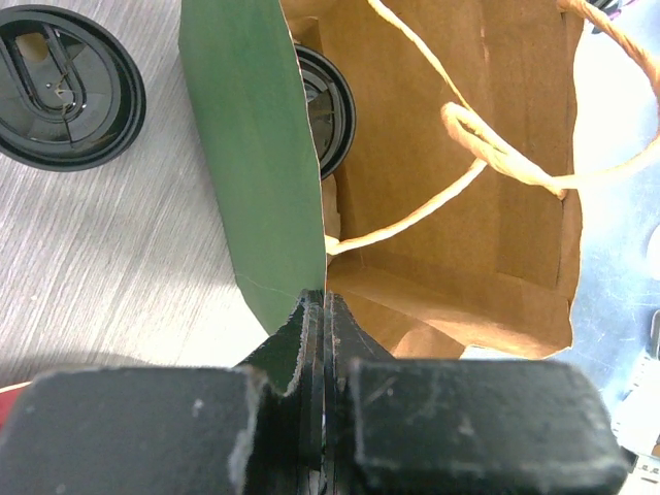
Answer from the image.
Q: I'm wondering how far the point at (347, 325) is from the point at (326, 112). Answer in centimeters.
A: roughly 17.1 centimeters
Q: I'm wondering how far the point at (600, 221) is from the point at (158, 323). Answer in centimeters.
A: roughly 56.2 centimeters
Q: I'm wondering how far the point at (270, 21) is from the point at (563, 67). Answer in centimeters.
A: roughly 11.9 centimeters
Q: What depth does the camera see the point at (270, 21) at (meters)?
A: Roughly 0.142 meters.
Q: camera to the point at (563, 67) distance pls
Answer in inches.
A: Roughly 6.5 inches.
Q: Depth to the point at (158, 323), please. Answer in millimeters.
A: It's 362 millimeters away.
